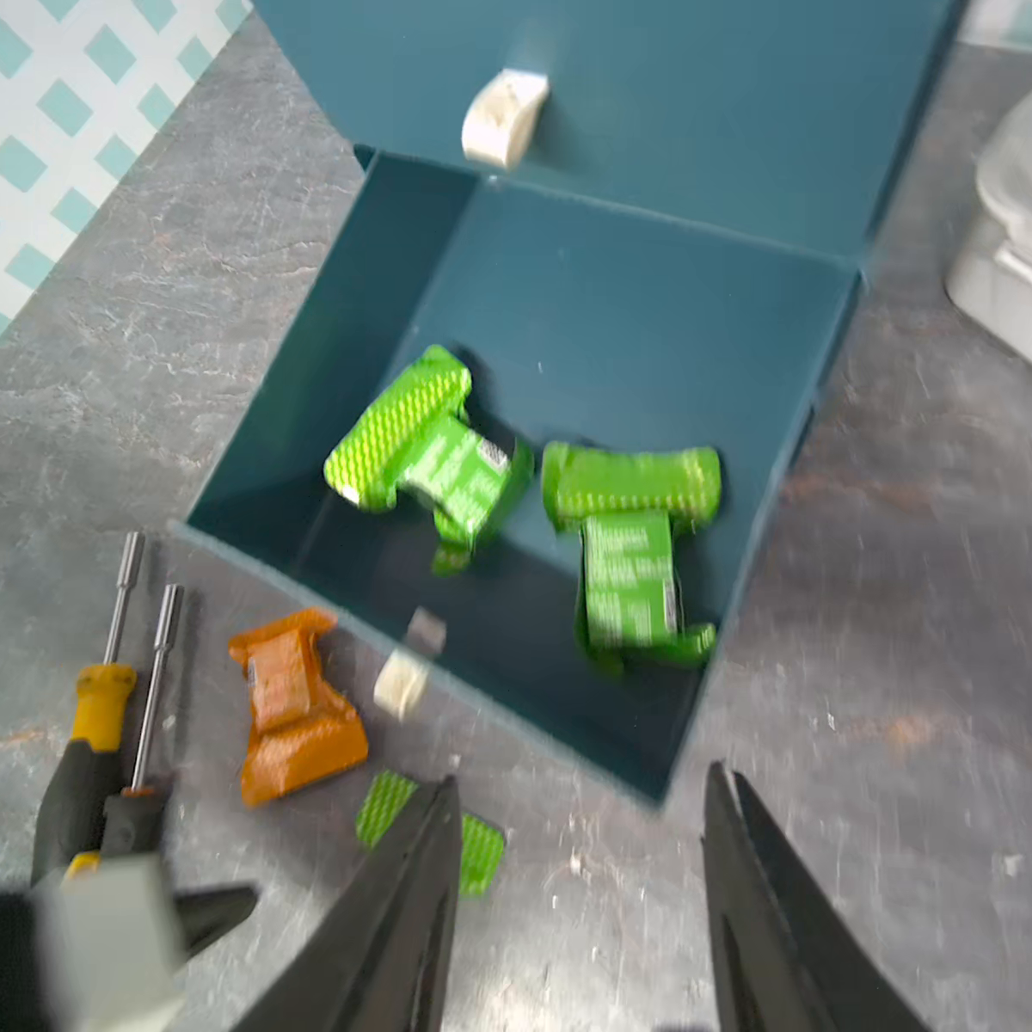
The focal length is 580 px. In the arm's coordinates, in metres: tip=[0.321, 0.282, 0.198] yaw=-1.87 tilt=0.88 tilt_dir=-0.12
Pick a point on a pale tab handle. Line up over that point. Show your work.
Pale tab handle: pixel (496, 131)
Where the gripper would land: (660, 787)
Offset right in the picture: about -0.019 m
Offset up in the picture: about 0.145 m
Picture right, in the arm's axes = (cos(yaw), sin(yaw)) = (cos(-1.87), sin(-1.87)) = (-0.295, -0.956)
Picture up, in the arm's axes = (-sin(yaw), cos(yaw)) = (0.956, -0.295)
Move = offset right * picture right + offset up * picture up = -0.019 * (-0.295, -0.956) + 0.145 * (0.956, -0.295) = (0.144, -0.025) m
Target = tip + move = (0.321, 0.282) + (0.144, -0.025) = (0.465, 0.257) m
Length of the move = sqrt(0.144^2 + (-0.025)^2) = 0.146 m
Lined up to begin with (within 0.02 m)? 0.146 >= 0.02, so no
